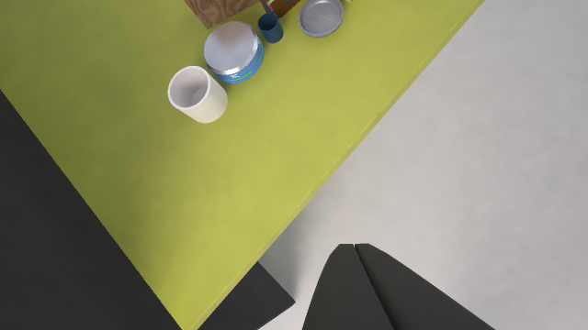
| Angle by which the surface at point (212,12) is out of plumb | 0 degrees |
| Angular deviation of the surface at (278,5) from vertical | 0 degrees |
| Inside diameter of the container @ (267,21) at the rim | 0.03 m |
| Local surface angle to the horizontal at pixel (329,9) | 0 degrees |
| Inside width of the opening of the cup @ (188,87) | 0.06 m |
